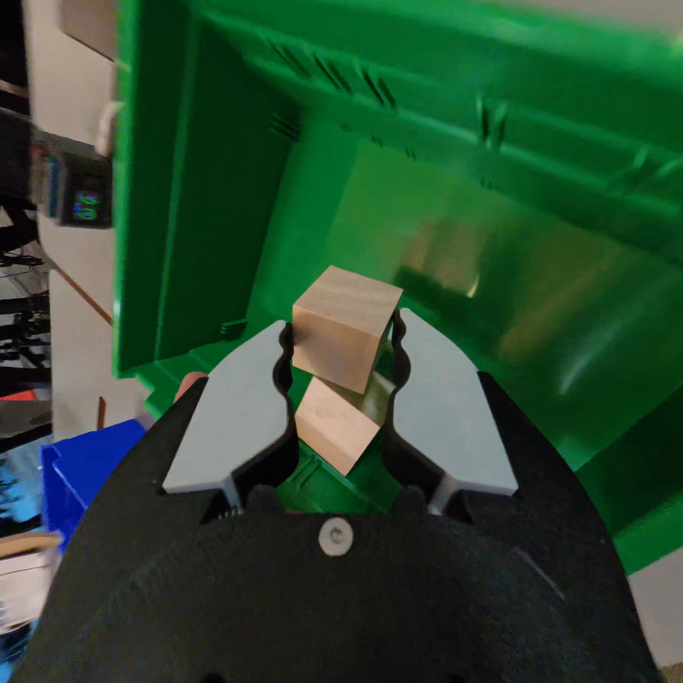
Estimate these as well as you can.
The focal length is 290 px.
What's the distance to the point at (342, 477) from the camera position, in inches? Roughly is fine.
Roughly 8 inches.
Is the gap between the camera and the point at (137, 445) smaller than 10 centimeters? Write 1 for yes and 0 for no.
1
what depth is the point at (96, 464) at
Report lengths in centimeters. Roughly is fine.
Roughly 35 centimeters.
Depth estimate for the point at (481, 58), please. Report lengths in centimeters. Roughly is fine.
Roughly 7 centimeters.
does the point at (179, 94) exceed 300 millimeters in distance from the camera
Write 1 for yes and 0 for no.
0
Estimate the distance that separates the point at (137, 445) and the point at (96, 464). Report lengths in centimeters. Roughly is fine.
Roughly 40 centimeters.
